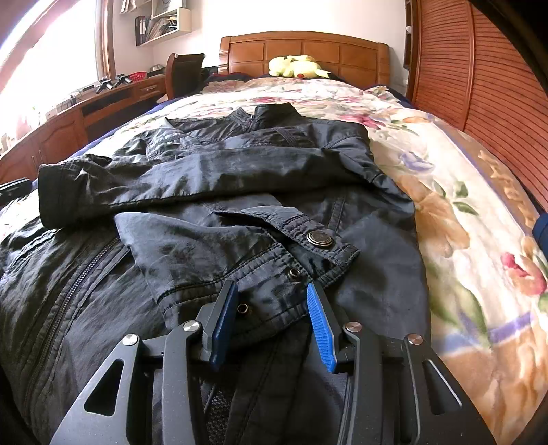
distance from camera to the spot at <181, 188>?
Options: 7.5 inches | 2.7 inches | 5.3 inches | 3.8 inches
7.5 inches

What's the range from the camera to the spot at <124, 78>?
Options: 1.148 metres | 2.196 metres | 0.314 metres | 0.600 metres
1.148 metres

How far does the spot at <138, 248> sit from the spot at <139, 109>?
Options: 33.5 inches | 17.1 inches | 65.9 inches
65.9 inches

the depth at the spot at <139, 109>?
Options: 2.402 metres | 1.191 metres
1.191 metres

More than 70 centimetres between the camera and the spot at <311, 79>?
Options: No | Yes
Yes

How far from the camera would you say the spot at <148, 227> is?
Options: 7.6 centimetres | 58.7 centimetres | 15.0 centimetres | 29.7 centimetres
15.0 centimetres

